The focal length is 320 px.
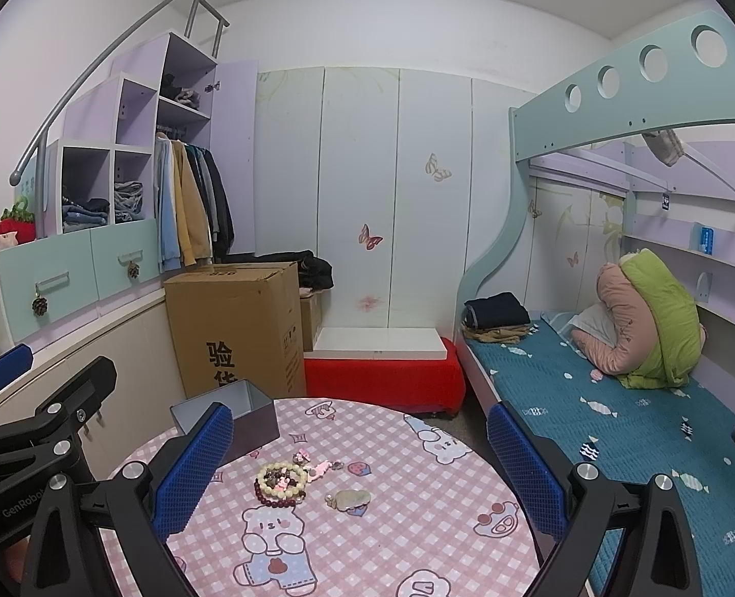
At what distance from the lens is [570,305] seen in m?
1.694

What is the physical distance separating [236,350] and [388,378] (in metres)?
0.725

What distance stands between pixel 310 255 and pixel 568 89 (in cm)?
134.7

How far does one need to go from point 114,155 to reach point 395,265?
1426 millimetres

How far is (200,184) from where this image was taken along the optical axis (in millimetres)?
1244

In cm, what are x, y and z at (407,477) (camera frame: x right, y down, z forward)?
(5.4, 23.6, 36.9)

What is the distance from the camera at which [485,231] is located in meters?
1.613

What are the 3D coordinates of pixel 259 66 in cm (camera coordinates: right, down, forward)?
(-60.5, -134.4, 136.9)

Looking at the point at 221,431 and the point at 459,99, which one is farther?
the point at 459,99

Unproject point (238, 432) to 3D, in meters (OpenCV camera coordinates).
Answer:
(-0.181, 0.185, 0.385)

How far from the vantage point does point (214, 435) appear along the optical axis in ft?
0.291

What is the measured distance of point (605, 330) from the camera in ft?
3.905

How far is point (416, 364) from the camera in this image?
1.433 meters

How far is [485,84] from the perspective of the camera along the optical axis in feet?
4.552

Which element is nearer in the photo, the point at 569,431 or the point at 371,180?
the point at 569,431

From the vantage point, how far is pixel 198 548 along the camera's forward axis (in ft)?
0.756

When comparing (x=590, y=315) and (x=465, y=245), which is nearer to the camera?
(x=590, y=315)

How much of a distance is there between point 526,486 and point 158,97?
1.539 metres

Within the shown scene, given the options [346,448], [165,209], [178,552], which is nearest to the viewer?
[178,552]

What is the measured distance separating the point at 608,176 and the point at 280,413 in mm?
2109

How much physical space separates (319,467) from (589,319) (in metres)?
1.507

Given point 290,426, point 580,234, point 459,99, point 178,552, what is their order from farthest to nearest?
1. point 580,234
2. point 459,99
3. point 290,426
4. point 178,552

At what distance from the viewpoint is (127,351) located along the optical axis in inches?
31.26
